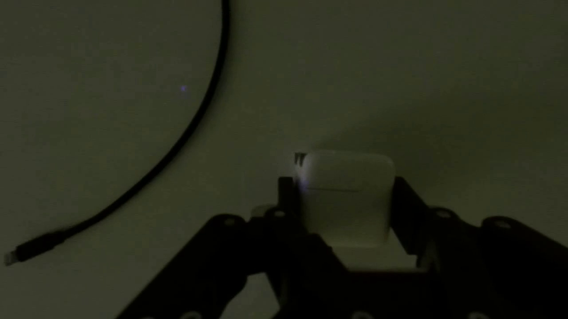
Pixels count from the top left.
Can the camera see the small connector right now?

Yes.

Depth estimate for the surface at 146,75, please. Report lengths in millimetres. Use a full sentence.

From where the picture was taken, the surface at 146,75 is about 160 mm away.

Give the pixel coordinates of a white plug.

348,173

